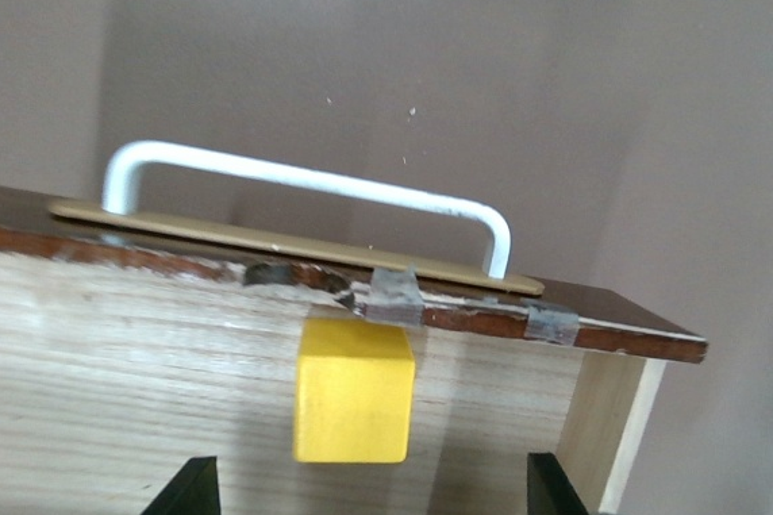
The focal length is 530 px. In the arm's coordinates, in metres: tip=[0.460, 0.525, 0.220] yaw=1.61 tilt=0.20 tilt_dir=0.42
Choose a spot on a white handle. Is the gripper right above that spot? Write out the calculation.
White handle: pixel (310, 183)
Spot straight below the gripper: (371, 385)
Gap right in the image ≈ -0.022 m
Gap up in the image ≈ 0.079 m
Image right, in the arm's axes = (cos(yaw), sin(yaw)) = (cos(1.61), sin(1.61)) = (-0.039, 0.999)
Image up, in the arm's axes = (-sin(yaw), cos(yaw)) = (-0.999, -0.039)
Move = gap right × image right + gap up × image up = -0.022 × (-0.039, 0.999) + 0.079 × (-0.999, -0.039) = (-0.078, -0.025) m
Goal = tip + move = (0.460, 0.525) + (-0.078, -0.025) = (0.382, 0.500) m
Length of the move = √((-0.078)² + (-0.025)²) = 0.082 m
Lined up (within 0.02 m)? 0.082 ≥ 0.02, so no
